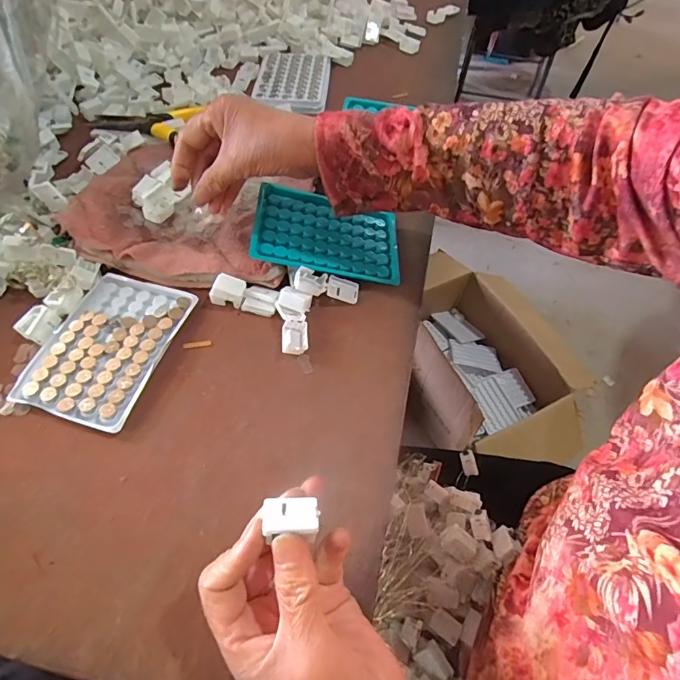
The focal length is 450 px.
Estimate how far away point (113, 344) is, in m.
0.356
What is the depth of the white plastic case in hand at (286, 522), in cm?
22.5
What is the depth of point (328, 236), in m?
0.412
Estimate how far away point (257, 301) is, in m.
0.380
